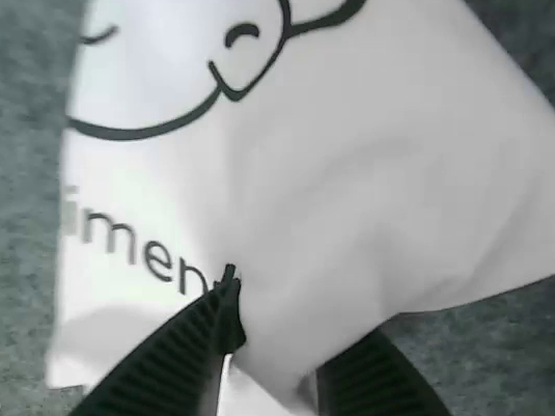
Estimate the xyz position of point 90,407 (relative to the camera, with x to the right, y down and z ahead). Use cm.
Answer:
(-3.3, 3.5, 8.3)

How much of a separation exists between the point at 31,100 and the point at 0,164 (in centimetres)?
2.9

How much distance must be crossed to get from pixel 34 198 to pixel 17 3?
0.069 metres

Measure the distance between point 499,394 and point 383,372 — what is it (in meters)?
0.128

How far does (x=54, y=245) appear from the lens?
0.626ft

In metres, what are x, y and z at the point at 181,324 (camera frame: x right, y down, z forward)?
(-0.022, 0.027, 0.108)

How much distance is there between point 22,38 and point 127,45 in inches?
1.58

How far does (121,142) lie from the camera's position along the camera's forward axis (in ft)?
0.523

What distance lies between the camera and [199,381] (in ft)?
0.307

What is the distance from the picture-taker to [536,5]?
0.143 meters

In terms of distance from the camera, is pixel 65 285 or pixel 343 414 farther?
pixel 65 285

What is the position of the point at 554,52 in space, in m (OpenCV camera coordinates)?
(0.088, -0.050, 0.146)

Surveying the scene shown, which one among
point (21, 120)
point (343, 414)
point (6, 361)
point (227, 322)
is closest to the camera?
point (343, 414)

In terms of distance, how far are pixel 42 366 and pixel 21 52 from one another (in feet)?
0.434

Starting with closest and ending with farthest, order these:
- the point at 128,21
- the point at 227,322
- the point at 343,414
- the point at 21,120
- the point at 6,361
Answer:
the point at 343,414
the point at 227,322
the point at 128,21
the point at 21,120
the point at 6,361

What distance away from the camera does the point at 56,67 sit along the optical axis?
0.167 meters

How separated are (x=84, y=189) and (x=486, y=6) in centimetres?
14.6

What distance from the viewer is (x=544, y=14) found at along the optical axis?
5.64 inches

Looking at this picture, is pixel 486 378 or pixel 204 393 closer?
pixel 204 393

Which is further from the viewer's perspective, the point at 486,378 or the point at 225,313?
the point at 486,378

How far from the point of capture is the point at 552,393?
18.7 cm

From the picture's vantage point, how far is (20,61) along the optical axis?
0.167 metres

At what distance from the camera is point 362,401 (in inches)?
3.43
